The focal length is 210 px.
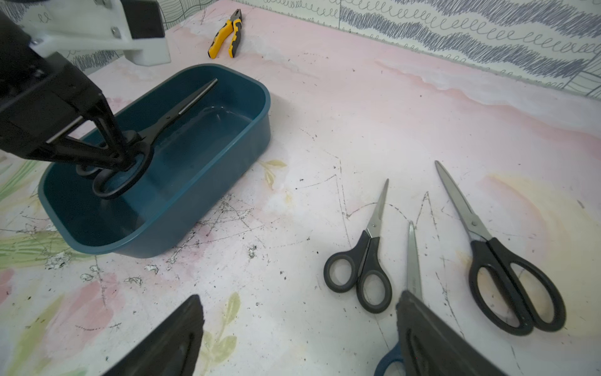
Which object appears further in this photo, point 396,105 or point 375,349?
point 396,105

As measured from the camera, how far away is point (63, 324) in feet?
0.679

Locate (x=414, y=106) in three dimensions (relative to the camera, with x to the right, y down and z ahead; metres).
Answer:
(0.180, -0.110, 0.322)

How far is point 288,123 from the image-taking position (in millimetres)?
324

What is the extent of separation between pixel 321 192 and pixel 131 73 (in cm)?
47.6

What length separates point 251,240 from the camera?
23.6 cm

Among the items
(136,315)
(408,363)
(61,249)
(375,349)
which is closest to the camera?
(408,363)

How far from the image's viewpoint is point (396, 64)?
379 millimetres

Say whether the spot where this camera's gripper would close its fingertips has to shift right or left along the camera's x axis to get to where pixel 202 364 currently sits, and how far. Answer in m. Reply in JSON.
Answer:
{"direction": "left", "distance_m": 0.083}

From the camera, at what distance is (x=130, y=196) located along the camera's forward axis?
0.907ft

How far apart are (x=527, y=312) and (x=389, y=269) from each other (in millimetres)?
106

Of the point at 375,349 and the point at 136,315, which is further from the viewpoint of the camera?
the point at 136,315

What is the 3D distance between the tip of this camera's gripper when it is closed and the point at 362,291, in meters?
0.125

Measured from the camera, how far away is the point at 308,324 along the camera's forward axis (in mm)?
192

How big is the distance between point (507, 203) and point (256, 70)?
0.423 meters

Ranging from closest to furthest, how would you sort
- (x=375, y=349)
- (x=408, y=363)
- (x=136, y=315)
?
(x=408, y=363)
(x=375, y=349)
(x=136, y=315)

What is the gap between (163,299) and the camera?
0.212 metres

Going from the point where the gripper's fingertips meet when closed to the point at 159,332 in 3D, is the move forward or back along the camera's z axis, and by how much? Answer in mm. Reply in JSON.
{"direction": "back", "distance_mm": 23}

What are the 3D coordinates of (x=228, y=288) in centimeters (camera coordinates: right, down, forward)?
(-6.9, 9.8, 21.2)

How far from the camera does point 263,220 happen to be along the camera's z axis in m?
0.247

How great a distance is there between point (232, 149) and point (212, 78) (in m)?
0.154

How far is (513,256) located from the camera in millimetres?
198

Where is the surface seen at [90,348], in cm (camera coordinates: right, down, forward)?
(-19.2, 14.3, 19.5)

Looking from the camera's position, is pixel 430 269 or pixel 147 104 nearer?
pixel 430 269

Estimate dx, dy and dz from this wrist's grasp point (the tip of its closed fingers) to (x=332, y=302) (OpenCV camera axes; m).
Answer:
(0.032, 0.054, 0.104)

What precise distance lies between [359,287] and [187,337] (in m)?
0.157

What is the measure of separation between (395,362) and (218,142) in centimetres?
31.4
